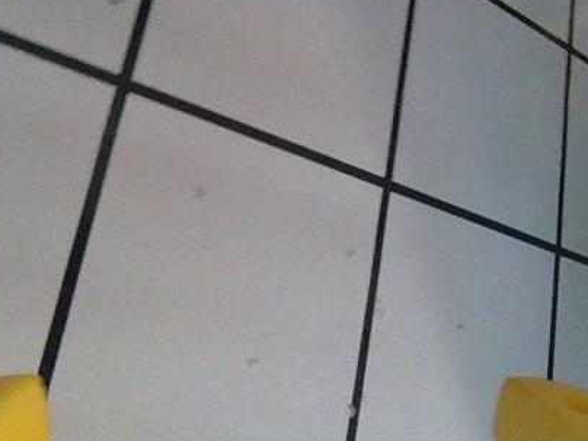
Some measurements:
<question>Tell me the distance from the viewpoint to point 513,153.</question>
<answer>10 in</answer>
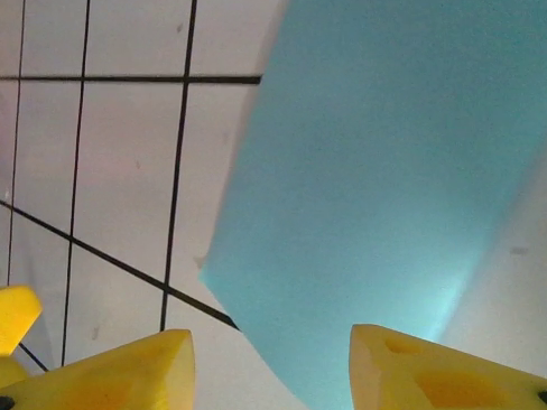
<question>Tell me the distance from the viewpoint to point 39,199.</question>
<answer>12 in</answer>
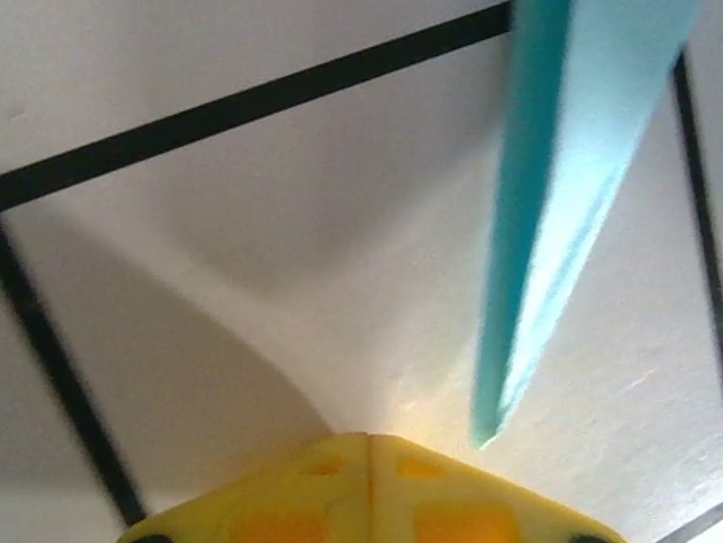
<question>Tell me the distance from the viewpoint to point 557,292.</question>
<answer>4 in</answer>
